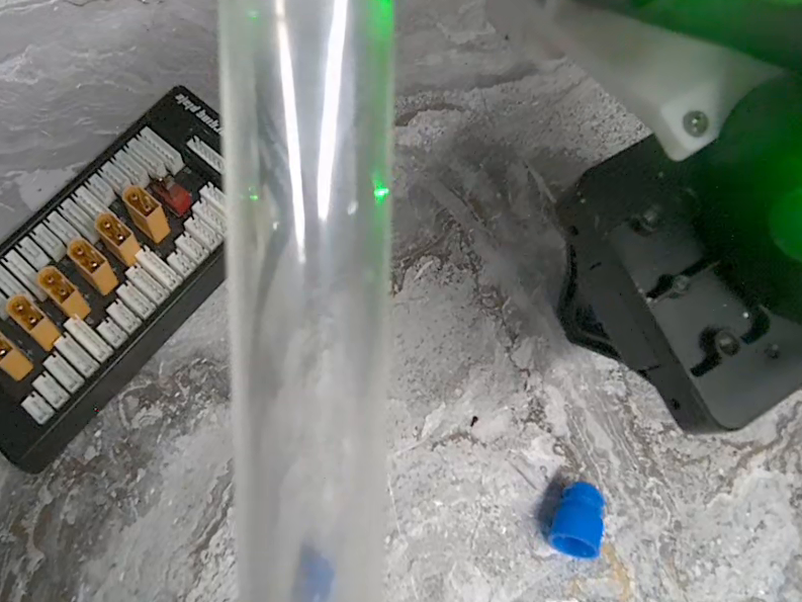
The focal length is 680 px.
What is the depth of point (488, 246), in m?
0.27
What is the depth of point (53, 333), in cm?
24.2
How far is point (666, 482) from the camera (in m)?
0.24
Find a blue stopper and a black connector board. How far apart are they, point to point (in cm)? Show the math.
Blue stopper: pixel (580, 510), depth ≈ 22.5 cm
Black connector board: pixel (33, 342), depth ≈ 24.2 cm
Offset across the image ≈ 19.5 cm
Depth offset = 24.2 - 22.5 = 1.7 cm
Straight-line distance = sqrt(offset across the image^2 + depth offset^2) = sqrt(19.5^2 + 1.7^2) = 19.6 cm
